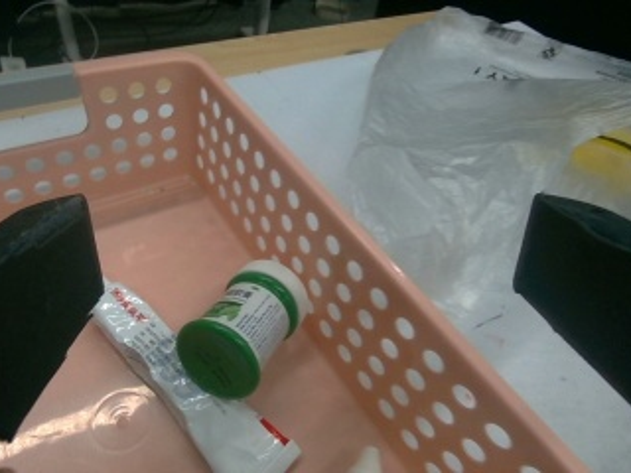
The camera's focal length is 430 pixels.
1. Estimate the true distance between the spot at (284, 69) and the spot at (474, 196).
a. 8.1 in b. 12.9 in
a
2. Figure out whether the spot at (284, 69) or the spot at (318, 336) is nearer the camera.
a. the spot at (284, 69) b. the spot at (318, 336)
b
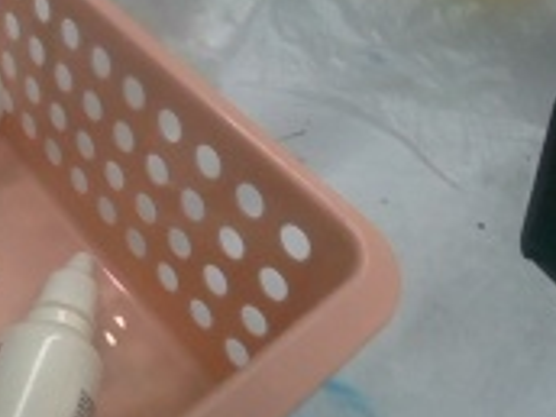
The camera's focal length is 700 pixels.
3. Estimate the true distance between the spot at (486, 198) and the spot at (43, 185).
a. 7.0 in b. 12.4 in
a
4. Figure out whether the spot at (331, 318) or the spot at (486, 198) is nearer the camera.
a. the spot at (331, 318) b. the spot at (486, 198)
a
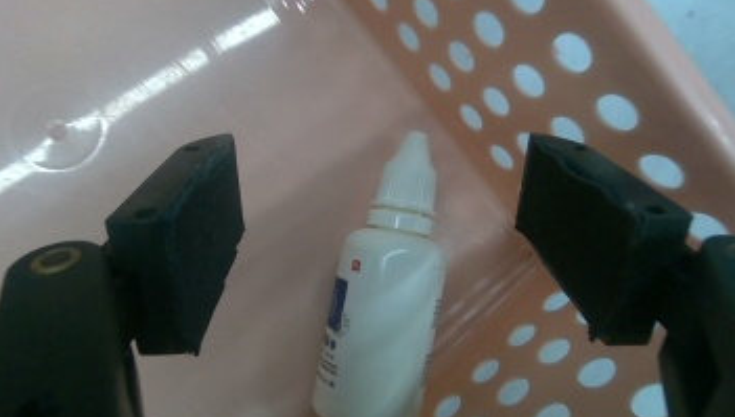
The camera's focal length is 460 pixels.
5. Estimate the true distance between the spot at (539, 355) and the spot at (231, 49).
a. 7.3 in b. 10.5 in c. 15.0 in d. 5.1 in
d
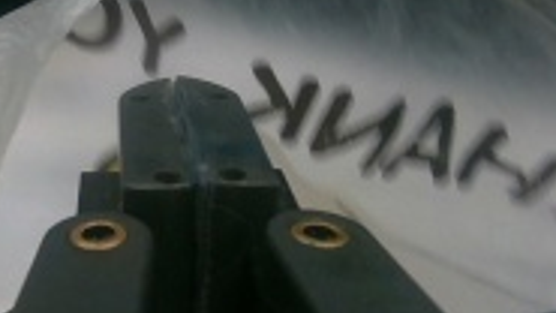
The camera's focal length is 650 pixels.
6. Estimate the true distance between the spot at (202, 161) and the spot at (296, 245).
a. 2.2 in b. 0.9 in c. 1.4 in
b
